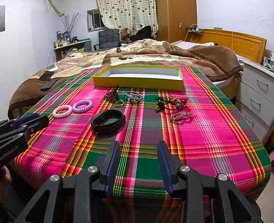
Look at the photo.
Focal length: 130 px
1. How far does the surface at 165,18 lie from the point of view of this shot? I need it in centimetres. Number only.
181.0
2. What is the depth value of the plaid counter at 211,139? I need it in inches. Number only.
7.5
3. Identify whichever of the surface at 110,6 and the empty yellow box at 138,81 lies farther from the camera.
surface at 110,6
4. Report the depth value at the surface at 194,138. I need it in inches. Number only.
7.8
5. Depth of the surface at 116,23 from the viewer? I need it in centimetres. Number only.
228.4
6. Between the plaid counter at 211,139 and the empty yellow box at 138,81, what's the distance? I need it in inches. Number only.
9.9
